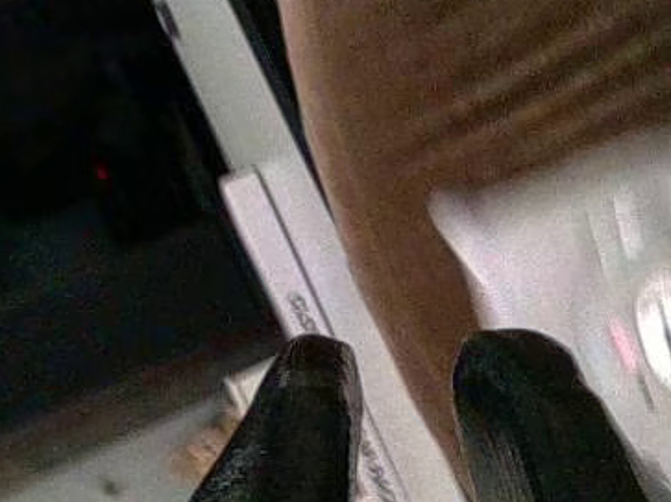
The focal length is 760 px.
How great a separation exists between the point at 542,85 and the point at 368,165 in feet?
0.47

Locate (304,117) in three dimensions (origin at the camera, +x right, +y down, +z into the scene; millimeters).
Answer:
(-26, -110, 633)

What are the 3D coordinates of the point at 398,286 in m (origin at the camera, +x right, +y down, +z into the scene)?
(0.050, 0.029, 0.610)

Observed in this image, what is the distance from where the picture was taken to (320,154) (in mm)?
627

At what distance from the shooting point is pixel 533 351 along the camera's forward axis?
8.8cm

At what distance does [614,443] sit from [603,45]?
1.523 ft

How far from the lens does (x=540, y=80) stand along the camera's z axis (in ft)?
1.67

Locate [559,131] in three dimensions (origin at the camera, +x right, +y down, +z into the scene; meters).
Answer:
(0.151, -0.080, 0.514)

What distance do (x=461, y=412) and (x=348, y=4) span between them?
49.2cm

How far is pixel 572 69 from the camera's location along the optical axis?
50.2cm

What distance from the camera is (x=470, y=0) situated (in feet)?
1.65

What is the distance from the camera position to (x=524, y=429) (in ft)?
0.24

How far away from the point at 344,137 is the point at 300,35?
8.4 centimetres

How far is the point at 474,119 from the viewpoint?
0.53 m

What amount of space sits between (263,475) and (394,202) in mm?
516

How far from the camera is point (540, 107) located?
0.51 m

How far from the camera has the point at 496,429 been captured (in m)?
0.08
